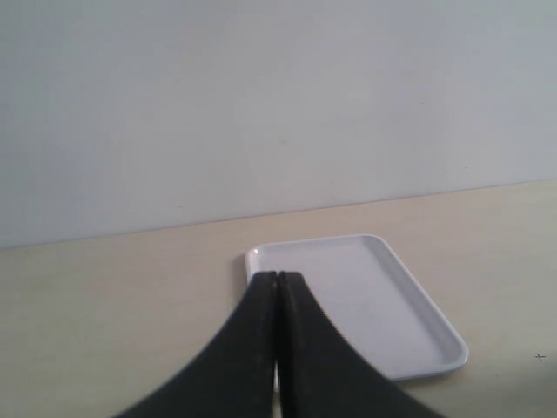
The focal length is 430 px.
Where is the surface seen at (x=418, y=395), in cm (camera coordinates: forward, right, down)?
(37.1, 12.1, 17.7)

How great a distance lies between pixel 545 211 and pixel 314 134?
384 millimetres

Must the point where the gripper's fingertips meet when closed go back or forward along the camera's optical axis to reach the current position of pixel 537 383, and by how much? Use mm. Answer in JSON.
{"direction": "forward", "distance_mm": 257}

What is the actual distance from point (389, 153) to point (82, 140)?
1.540ft

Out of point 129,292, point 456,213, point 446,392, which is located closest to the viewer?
point 446,392

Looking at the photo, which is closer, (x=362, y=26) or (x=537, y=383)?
(x=537, y=383)

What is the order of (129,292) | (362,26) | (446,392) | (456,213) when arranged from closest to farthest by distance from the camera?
(446,392), (129,292), (362,26), (456,213)

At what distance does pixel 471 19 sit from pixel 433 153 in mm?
209

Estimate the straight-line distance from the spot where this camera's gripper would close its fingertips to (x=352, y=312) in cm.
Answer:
38.0

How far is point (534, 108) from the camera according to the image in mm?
716

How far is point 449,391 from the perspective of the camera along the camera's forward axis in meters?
0.38

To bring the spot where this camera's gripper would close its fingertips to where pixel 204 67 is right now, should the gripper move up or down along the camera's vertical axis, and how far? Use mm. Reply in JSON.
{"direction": "up", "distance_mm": 201}

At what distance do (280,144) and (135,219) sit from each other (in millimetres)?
257

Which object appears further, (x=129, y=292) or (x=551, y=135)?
(x=551, y=135)

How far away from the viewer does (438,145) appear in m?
0.72

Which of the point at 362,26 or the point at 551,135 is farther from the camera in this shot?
the point at 551,135

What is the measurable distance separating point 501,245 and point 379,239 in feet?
0.55

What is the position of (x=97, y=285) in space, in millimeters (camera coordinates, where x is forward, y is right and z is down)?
(556, -232, 123)

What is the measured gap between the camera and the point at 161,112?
609mm

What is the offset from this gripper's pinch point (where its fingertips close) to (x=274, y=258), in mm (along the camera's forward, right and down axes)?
(470, -5, 63)

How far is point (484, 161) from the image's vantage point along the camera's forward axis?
2.449 feet

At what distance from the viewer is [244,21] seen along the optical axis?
0.58m

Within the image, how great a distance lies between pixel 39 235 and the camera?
25.78 inches

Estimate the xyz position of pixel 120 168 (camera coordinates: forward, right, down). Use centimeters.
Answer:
(63.2, -23.0, -3.1)

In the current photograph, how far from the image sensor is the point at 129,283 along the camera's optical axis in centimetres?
55.4

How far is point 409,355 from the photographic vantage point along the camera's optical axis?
414 millimetres

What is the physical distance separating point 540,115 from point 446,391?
545 millimetres
